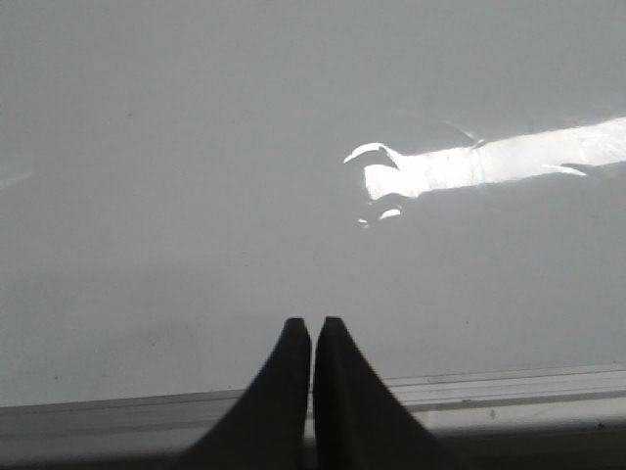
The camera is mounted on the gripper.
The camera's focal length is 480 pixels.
1. Can you measure the surface at [592, 179] to the rail at [489, 387]?
3.6in
2. Depth to the rail at [489, 387], please.
6.7in
3. How far does the surface at [92, 293] sit from the surface at [540, 277]?
6.9in
4. What distance is the surface at [246, 205] from the camera at?
8.0in
5. how far apart the surface at [246, 205] and the surface at [28, 263]
3.6in
